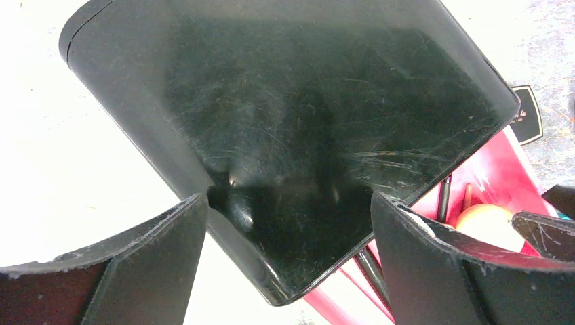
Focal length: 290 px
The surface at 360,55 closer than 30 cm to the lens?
yes
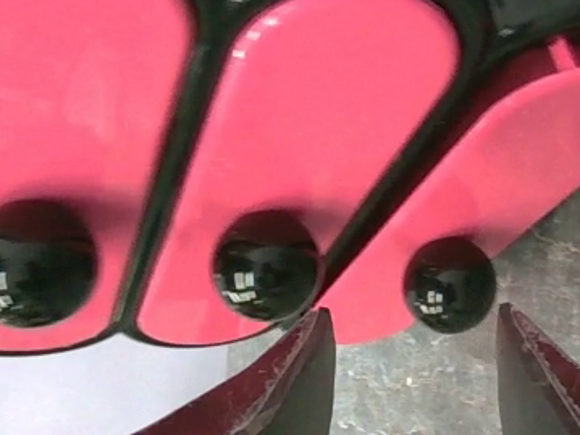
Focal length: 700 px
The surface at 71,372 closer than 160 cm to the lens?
yes
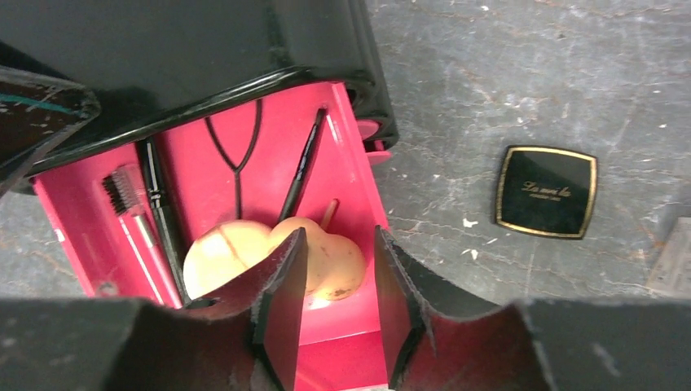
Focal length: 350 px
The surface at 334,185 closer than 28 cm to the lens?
yes
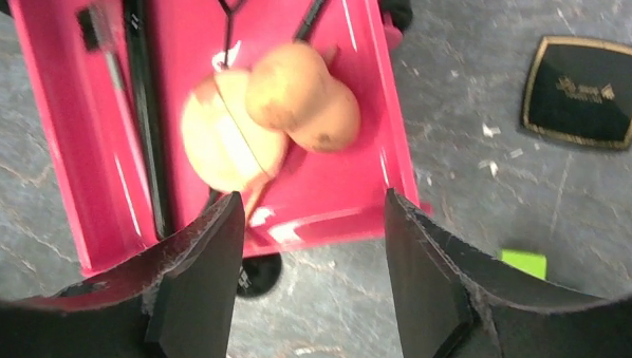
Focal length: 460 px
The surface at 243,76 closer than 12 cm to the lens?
no
